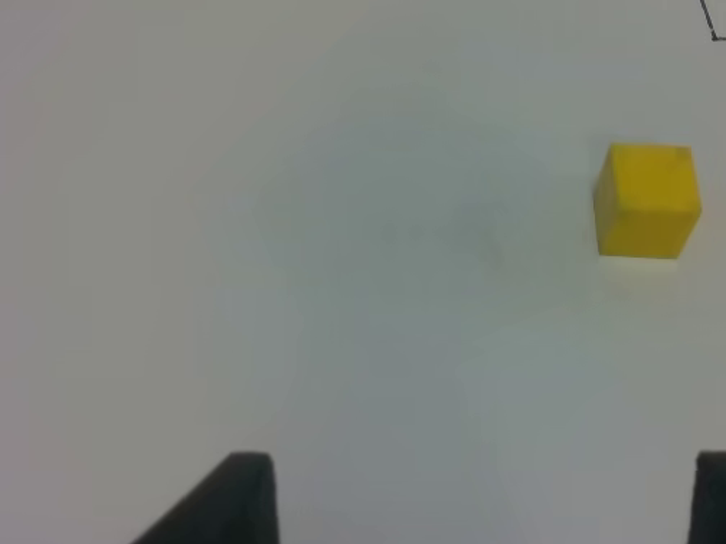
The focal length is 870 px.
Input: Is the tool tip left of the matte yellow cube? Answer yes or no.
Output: Yes
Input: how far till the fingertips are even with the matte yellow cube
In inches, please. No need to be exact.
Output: 11 inches
